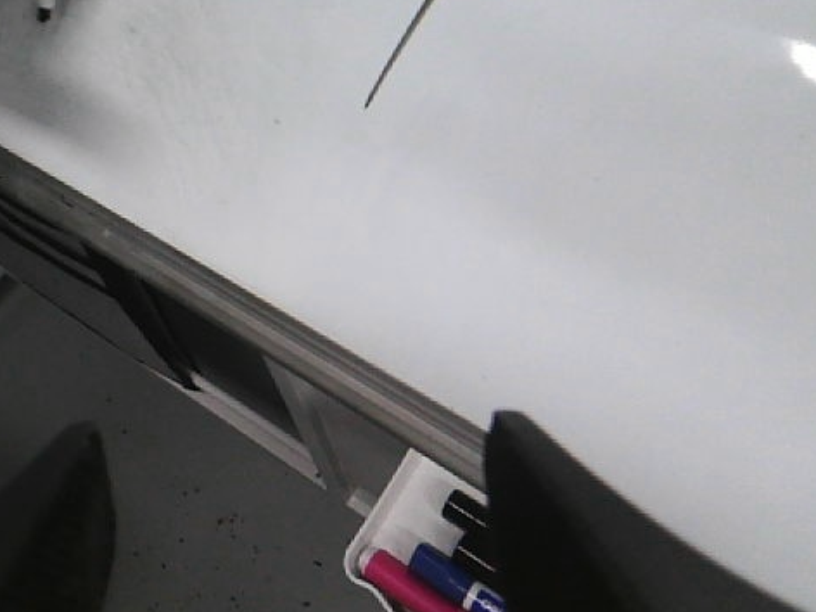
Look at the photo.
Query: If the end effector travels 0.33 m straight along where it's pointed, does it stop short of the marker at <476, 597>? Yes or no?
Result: No.
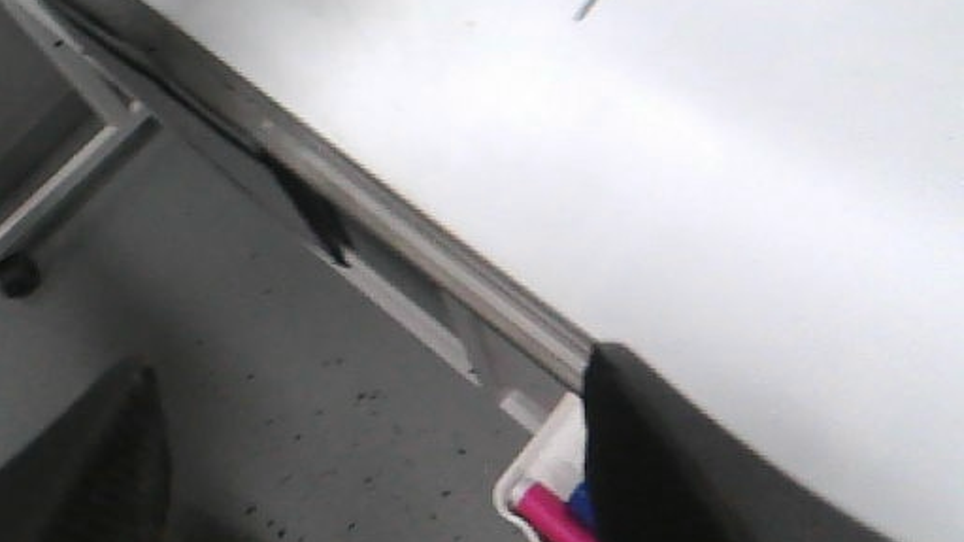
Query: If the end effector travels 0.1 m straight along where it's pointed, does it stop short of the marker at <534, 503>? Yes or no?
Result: Yes.
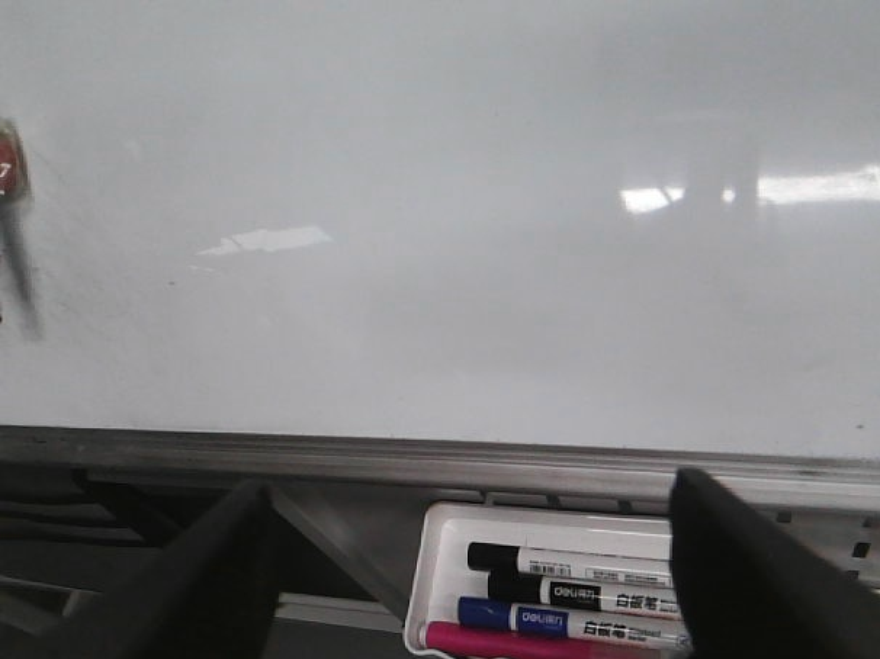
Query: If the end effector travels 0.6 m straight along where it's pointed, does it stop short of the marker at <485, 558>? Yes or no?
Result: No.
